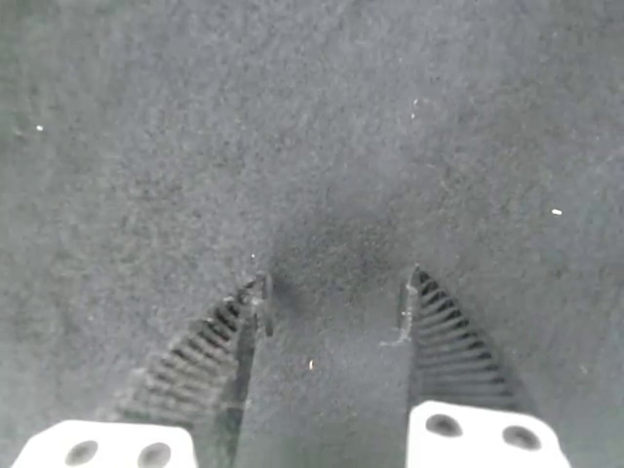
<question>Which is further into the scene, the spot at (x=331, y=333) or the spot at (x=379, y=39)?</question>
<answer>The spot at (x=331, y=333)</answer>
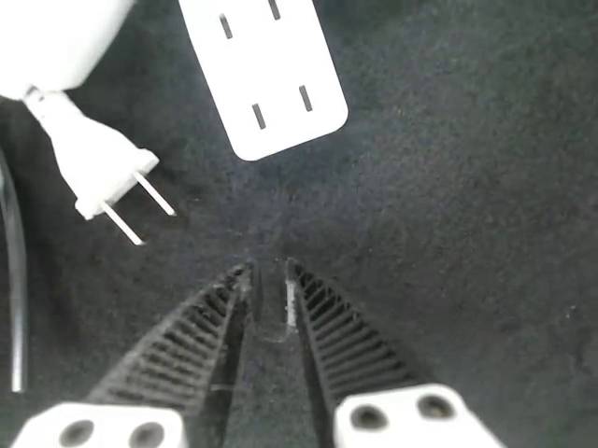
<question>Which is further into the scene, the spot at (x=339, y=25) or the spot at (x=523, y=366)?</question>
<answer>The spot at (x=523, y=366)</answer>
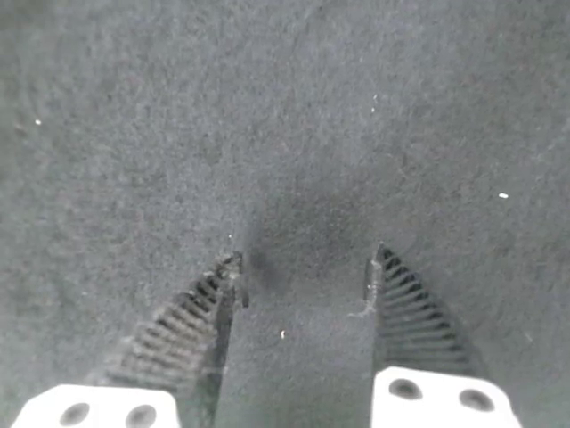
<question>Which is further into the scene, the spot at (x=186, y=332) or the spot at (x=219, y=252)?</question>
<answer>The spot at (x=219, y=252)</answer>
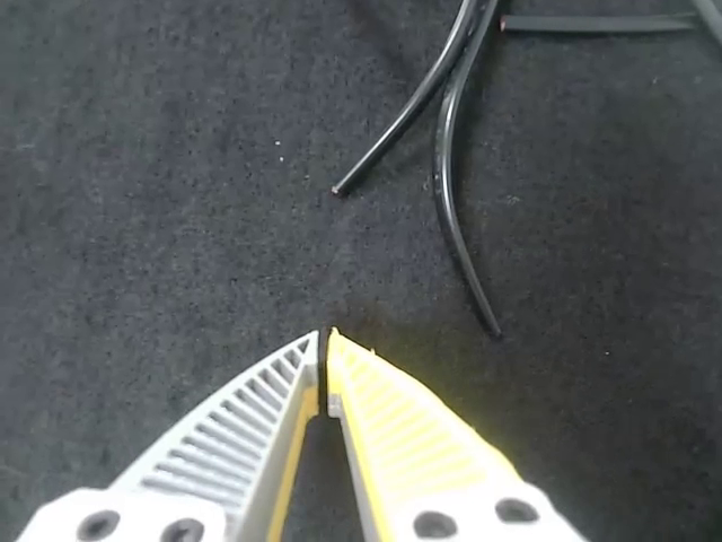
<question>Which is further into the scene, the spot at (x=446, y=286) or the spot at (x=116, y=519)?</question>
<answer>The spot at (x=446, y=286)</answer>
